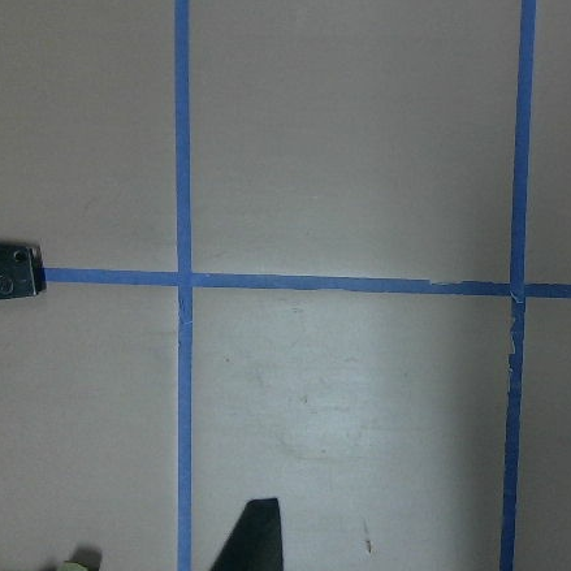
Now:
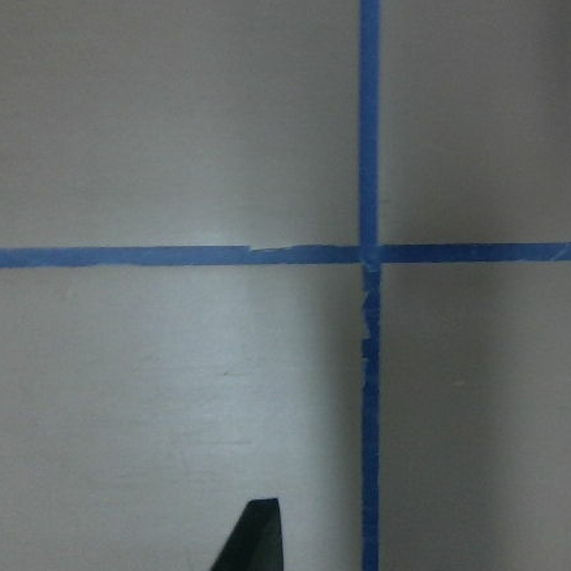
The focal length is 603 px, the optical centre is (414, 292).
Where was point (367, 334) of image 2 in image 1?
[513, 350]
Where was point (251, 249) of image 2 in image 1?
[431, 282]
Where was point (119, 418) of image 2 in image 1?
[324, 405]
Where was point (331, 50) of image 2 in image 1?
[499, 144]
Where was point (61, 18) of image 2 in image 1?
[319, 122]
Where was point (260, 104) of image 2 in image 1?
[447, 181]
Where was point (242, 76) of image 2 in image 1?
[436, 161]
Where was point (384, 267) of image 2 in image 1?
[528, 300]
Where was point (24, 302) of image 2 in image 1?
[268, 315]
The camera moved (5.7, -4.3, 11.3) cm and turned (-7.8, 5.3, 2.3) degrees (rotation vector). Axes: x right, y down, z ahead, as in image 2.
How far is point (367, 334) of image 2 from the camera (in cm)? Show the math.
In image 1: (513, 350)
Lens distortion: small
Corrected for the turn = (513, 350) rotated by (7.8, -5.3, -2.3) degrees = (457, 265)
Parallax in x = 457 - 367 = 90 px
Pixels from centre = 457 - 414 = 43 px
Depth = (focal length * move right - pixels from centre * move ahead) / parallax = (603 * 5.7 - 43 * 11.3) / 90 = (3437.1 - 485.9) / 90 = 2951.2 / 90 = 32.8 cm
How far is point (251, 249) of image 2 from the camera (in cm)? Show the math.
In image 1: (431, 282)
Lens distortion: small
Corrected for the turn = (431, 282) rotated by (7.8, -5.3, -2.3) degrees = (373, 200)
Parallax in x = 373 - 251 = 122 px
Pixels from centre = 373 - 414 = -41 px
Depth = (focal length * move right - pixels from centre * move ahead) / parallax = (603 * 5.7 - (-41) * 11.3) / 122 = (3437.1 - (-463.3)) / 122 = 3900.4 / 122 = 32.0 cm
